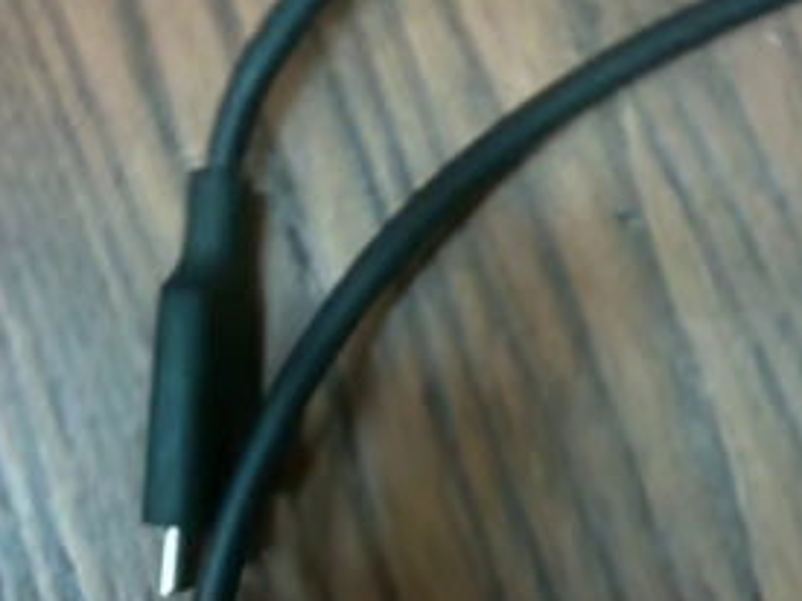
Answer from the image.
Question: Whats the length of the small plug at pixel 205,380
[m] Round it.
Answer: 0.04 m

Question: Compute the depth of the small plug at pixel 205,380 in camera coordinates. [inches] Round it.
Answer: 4 in

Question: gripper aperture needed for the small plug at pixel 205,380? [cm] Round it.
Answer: 1 cm

